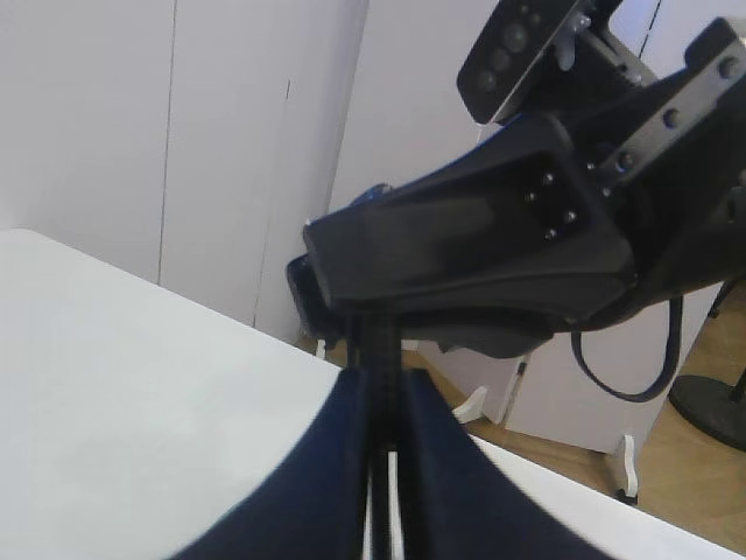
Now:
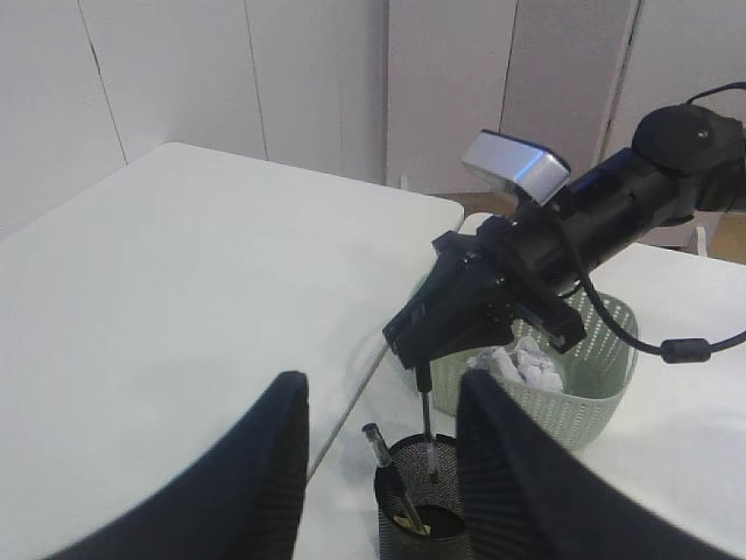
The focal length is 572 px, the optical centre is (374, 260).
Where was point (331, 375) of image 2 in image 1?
out of view
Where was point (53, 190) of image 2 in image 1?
out of view
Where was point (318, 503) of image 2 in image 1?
out of view
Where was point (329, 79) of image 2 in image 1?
[259, 202]
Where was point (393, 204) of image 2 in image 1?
[269, 362]
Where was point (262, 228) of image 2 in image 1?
[78, 364]
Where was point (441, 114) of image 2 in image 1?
hidden
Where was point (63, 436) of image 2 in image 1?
out of view
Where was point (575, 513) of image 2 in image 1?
on the gripper
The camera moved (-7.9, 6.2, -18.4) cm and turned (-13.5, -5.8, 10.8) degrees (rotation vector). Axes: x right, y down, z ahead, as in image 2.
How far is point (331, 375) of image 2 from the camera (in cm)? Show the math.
In image 1: out of view, so can't triangulate
Estimated depth ≈ 63.0 cm
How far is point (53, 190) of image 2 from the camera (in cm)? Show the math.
In image 1: out of view, so can't triangulate
Estimated depth ≈ 90.9 cm
